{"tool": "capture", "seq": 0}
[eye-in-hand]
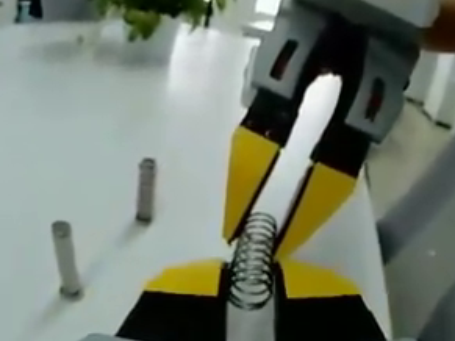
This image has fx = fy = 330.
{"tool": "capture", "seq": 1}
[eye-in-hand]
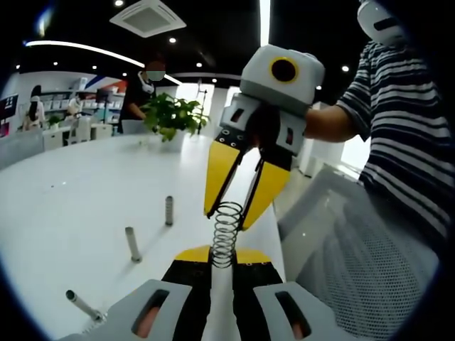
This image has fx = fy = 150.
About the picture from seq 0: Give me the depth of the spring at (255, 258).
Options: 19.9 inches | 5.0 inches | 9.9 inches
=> 5.0 inches
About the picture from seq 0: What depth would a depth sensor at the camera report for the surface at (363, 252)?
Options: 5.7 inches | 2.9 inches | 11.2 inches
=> 11.2 inches
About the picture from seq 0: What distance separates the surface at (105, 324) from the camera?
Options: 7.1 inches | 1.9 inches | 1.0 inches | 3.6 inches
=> 7.1 inches
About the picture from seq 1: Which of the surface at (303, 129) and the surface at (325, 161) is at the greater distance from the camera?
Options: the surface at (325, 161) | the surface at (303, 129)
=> the surface at (325, 161)
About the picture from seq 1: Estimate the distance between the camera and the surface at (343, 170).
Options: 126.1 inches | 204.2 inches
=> 126.1 inches
